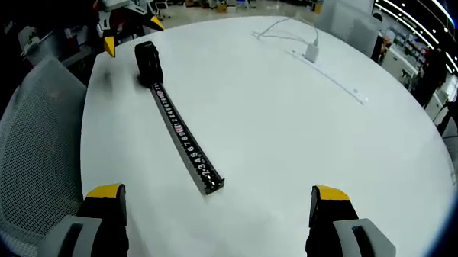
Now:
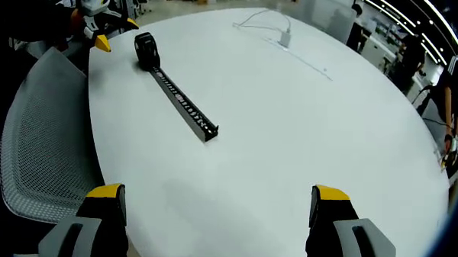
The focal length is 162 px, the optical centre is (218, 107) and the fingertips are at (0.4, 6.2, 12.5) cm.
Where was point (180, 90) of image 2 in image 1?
[178, 113]
